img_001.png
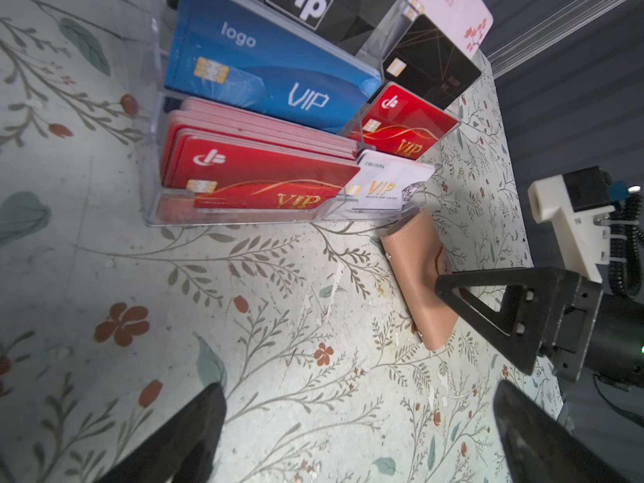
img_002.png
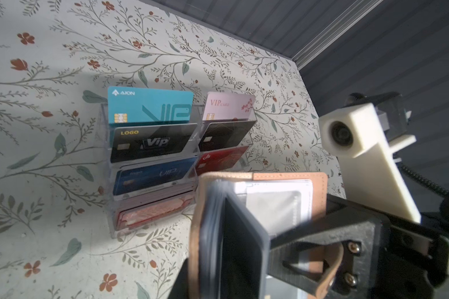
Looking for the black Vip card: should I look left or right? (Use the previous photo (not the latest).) right
